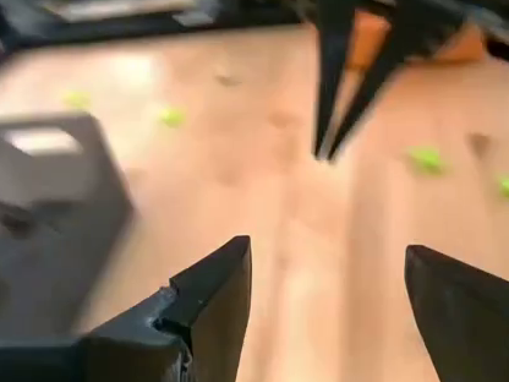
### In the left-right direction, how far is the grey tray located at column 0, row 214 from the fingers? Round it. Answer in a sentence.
To line the gripper up with the grey tray located at column 0, row 214, it needs to move 10 in to the left.

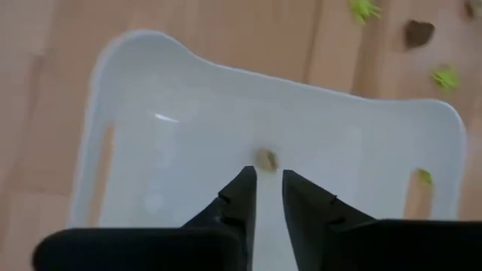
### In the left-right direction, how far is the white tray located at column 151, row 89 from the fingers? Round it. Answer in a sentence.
To line the gripper up with the white tray located at column 151, row 89, it needs to move 3 in to the left.

